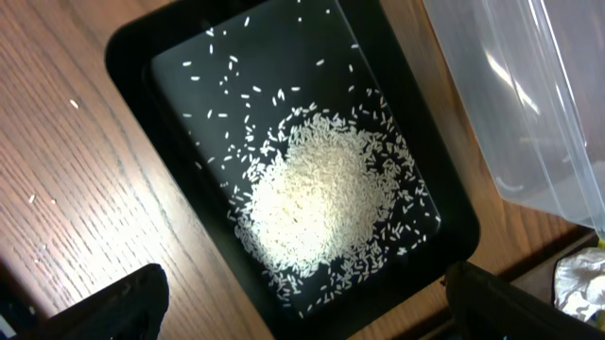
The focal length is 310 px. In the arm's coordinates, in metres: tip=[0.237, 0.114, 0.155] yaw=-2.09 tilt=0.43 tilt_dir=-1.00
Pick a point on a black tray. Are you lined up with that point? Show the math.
Black tray: pixel (161, 31)
Where the gripper would land: (263, 196)
Offset right in the picture ≈ -0.071 m
Offset up in the picture ≈ 0.118 m
Picture right, in the arm's axes = (cos(yaw), sin(yaw)) = (cos(-2.09), sin(-2.09)) = (-0.496, -0.868)
Picture up, in the arm's axes = (-sin(yaw), cos(yaw)) = (0.868, -0.496)
Move = offset right × picture right + offset up × picture up = -0.071 × (-0.496, -0.868) + 0.118 × (0.868, -0.496) = (0.138, 0.003) m
Goal = tip + move = (0.237, 0.114) + (0.138, 0.003) = (0.375, 0.117) m
Distance to move = √(0.138² + 0.003²) = 0.138 m
Lined up (within 0.02 m)? 0.138 ≥ 0.02, so no
